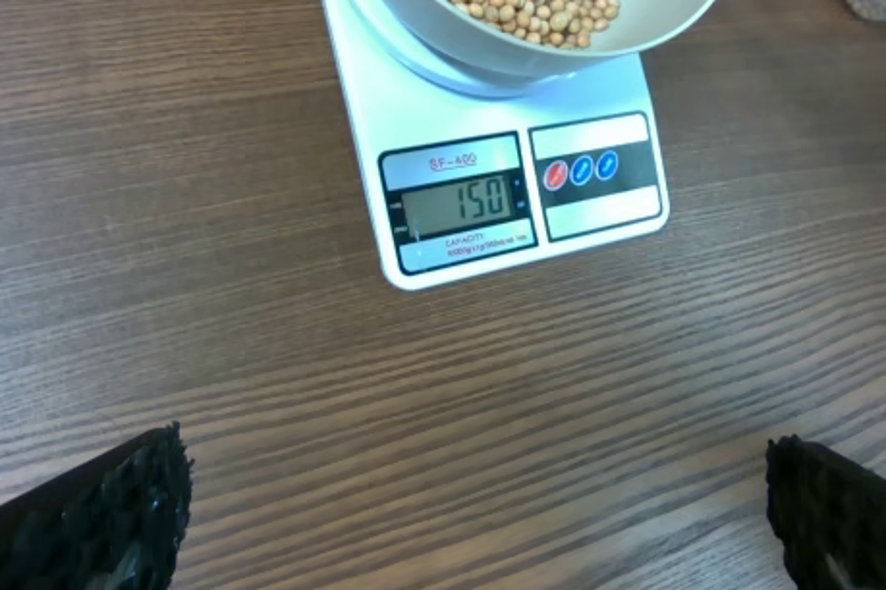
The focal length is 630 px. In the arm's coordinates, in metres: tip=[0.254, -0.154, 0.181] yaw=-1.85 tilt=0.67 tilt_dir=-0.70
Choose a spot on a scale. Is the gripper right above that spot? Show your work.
Scale: pixel (512, 166)
Where the gripper would land: (358, 384)
Offset right in the image ≈ 0.065 m
Offset up in the image ≈ 0.101 m
Image right, in the arm's axes = (cos(yaw), sin(yaw)) = (cos(-1.85), sin(-1.85)) = (-0.276, -0.961)
Image up, in the arm's axes = (-sin(yaw), cos(yaw)) = (0.961, -0.276)
Move = offset right · image right + offset up · image up = 0.065 · (-0.276, -0.961) + 0.101 · (0.961, -0.276) = (0.079, -0.090) m
Goal = tip + move = (0.254, -0.154) + (0.079, -0.090) = (0.333, -0.244) m
Distance to move = √(0.079² + (-0.090)²) = 0.120 m
Lined up (within 0.02 m)? 0.120 ≥ 0.02, so no
